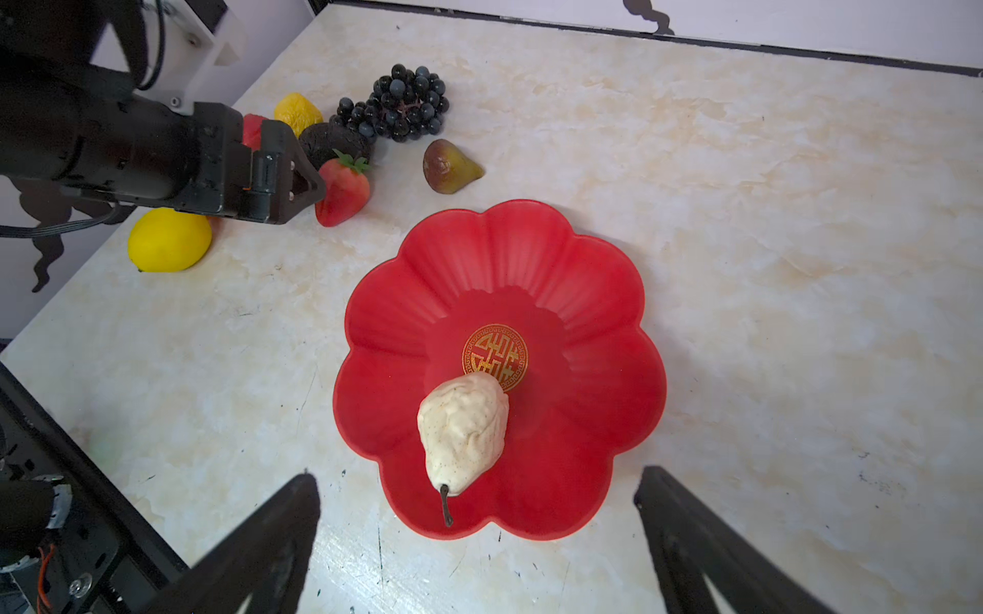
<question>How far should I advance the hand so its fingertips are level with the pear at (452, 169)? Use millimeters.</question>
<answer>Around 322 mm forward.</answer>
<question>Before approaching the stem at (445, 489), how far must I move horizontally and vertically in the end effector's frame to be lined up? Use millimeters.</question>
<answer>The alignment correction needed for the stem at (445, 489) in the end effector's frame is 22 mm to the left and 106 mm down.</answer>
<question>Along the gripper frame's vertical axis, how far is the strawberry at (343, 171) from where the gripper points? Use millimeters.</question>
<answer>In the end effector's frame, the vertical correction needed to align with the strawberry at (343, 171) is 32 mm up.</answer>
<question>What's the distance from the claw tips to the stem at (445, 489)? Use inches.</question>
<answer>It measures 5.2 in.</answer>
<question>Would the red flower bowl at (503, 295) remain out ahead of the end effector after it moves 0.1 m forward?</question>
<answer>yep</answer>
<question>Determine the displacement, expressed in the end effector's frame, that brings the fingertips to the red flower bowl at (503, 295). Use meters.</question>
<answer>Go 0.021 m to the right, 0.062 m down and 0.239 m forward.</answer>
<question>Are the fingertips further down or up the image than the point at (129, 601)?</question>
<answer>The fingertips are further up in the image.</answer>
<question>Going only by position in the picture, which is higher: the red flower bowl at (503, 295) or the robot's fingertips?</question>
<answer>The red flower bowl at (503, 295) is higher in the picture.</answer>
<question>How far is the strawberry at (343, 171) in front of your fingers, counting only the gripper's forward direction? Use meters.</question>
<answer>0.334 m ahead.</answer>
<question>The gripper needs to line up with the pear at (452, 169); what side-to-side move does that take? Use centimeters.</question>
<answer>Probably 3.2 cm to the left.</answer>
